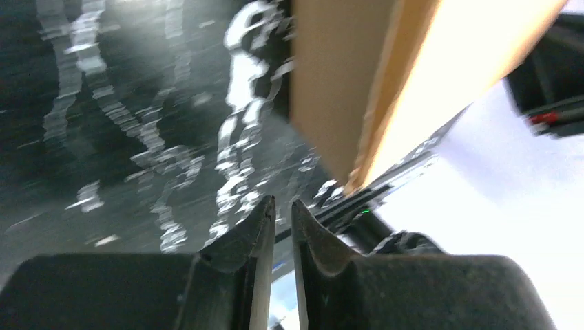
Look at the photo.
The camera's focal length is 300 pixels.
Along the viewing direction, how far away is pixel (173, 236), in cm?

18.5 cm

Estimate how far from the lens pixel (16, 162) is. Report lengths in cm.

9.5 cm

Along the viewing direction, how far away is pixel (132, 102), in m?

0.107 m

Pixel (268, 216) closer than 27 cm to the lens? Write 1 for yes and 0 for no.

1

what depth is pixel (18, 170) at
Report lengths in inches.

3.8 in

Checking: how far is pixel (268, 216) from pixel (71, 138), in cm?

7.5 cm

